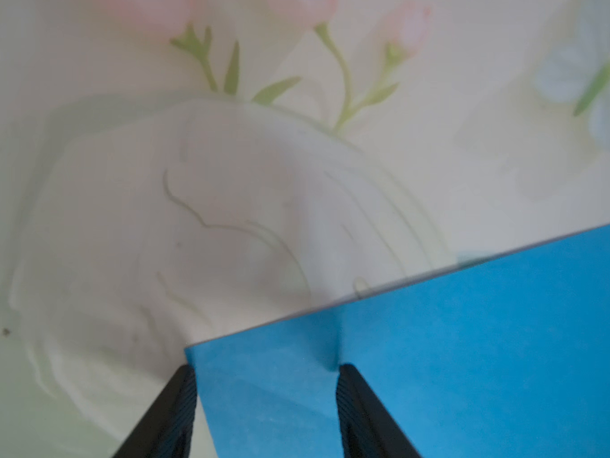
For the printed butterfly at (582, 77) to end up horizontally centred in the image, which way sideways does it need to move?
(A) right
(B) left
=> B
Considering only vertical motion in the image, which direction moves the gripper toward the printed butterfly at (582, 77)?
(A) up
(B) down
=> A
